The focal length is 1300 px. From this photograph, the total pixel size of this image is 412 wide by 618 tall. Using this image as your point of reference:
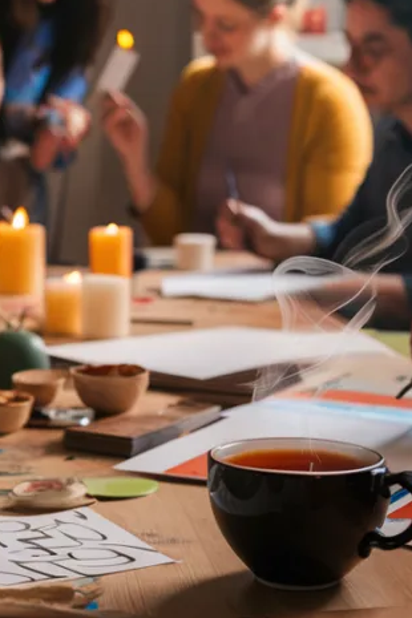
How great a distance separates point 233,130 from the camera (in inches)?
135

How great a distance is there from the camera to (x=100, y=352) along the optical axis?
1515 millimetres

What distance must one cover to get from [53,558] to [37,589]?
0.25 feet

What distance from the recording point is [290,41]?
3.47 metres

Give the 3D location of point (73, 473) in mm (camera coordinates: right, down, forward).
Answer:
(-108, 135, 1063)

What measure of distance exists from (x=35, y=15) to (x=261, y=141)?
0.73 metres

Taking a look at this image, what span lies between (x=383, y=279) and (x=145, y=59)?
8.54 ft

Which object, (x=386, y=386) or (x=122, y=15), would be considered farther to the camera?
(x=122, y=15)

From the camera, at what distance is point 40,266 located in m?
2.03

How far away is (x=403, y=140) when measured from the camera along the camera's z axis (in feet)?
8.27

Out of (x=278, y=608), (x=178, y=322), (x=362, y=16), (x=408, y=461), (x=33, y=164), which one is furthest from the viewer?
(x=33, y=164)

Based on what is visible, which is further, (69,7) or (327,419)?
(69,7)

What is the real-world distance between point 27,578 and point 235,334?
88cm

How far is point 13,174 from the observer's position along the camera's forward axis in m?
3.21

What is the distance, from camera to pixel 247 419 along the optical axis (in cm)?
124

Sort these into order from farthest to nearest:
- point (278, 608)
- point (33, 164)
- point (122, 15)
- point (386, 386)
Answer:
point (122, 15) > point (33, 164) > point (386, 386) > point (278, 608)

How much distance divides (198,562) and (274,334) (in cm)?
84

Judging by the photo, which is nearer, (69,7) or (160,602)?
(160,602)

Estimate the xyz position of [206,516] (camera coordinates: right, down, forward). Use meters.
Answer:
(0.00, 0.15, 0.95)

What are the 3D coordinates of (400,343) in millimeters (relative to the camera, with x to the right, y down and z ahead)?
(251, 45, 1702)

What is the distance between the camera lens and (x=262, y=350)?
153cm

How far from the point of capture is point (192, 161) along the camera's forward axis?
11.6ft

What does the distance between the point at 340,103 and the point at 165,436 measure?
226 cm
